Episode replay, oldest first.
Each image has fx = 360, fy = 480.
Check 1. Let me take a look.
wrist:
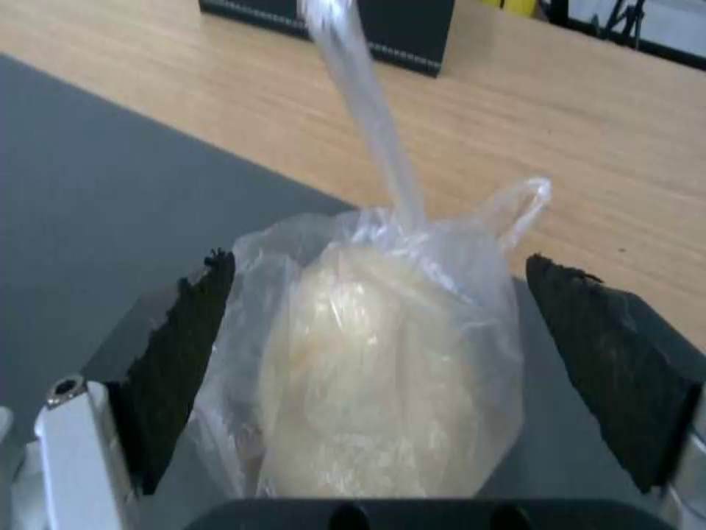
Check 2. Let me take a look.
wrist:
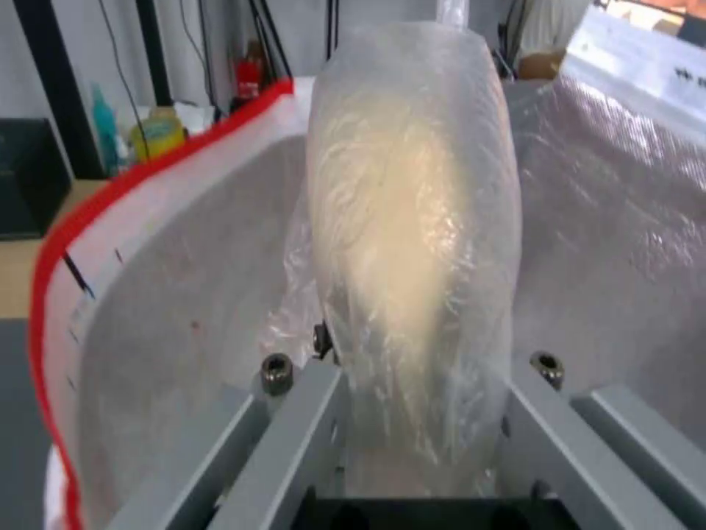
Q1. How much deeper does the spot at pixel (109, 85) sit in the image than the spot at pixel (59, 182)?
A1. The depth offset of the spot at pixel (109, 85) relative to the spot at pixel (59, 182) is 46.0 cm.

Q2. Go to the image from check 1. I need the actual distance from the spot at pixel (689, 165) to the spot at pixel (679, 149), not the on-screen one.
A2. The estimated distance from the spot at pixel (679, 149) to the spot at pixel (689, 165) is 1.4 cm.

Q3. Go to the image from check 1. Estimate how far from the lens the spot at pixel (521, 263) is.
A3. Judging by eye, the spot at pixel (521, 263) is 19.3 cm from the camera.

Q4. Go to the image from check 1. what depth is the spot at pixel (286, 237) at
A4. The estimated depth of the spot at pixel (286, 237) from the camera is 17.7 cm.

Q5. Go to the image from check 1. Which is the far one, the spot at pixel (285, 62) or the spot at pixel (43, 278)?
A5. Given the spot at pixel (285, 62) and the spot at pixel (43, 278), the farther one from the lens is the spot at pixel (285, 62).

